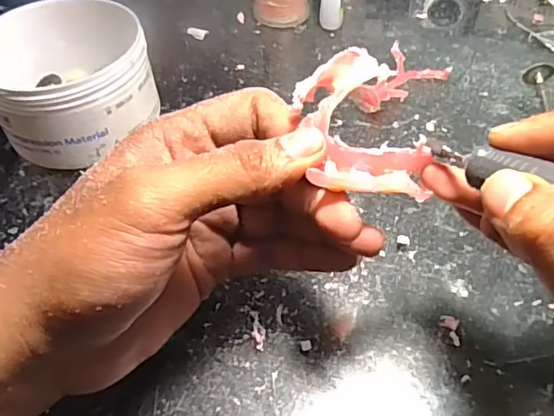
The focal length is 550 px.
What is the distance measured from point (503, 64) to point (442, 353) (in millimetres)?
234

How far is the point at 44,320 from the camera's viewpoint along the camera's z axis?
177 millimetres

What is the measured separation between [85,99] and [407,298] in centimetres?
19.7

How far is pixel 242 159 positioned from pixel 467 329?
5.37 inches

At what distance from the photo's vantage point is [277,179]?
0.193 meters

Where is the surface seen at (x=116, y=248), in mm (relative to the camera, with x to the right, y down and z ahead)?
(-48, 12, 173)

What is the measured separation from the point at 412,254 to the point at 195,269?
0.111 metres

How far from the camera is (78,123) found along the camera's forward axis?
304mm

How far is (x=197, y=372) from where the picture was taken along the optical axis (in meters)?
0.245

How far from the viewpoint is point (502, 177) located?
0.517 ft

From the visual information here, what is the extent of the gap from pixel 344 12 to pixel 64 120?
237 millimetres

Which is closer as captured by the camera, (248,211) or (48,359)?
(48,359)

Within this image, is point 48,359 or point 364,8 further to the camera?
point 364,8

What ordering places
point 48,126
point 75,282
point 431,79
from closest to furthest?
point 75,282, point 48,126, point 431,79

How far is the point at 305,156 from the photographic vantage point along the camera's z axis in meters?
0.196

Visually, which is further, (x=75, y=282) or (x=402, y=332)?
(x=402, y=332)

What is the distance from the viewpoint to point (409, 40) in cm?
40.3

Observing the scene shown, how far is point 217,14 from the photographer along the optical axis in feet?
1.418

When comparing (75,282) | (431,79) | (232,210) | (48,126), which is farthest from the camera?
(431,79)

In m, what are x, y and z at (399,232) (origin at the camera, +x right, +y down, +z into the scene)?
(0.066, 0.013, 0.287)

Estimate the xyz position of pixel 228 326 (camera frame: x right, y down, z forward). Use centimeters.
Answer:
(-2.1, 5.4, 25.7)

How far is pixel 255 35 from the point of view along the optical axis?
1.355 ft

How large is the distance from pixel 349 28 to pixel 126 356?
0.995 ft
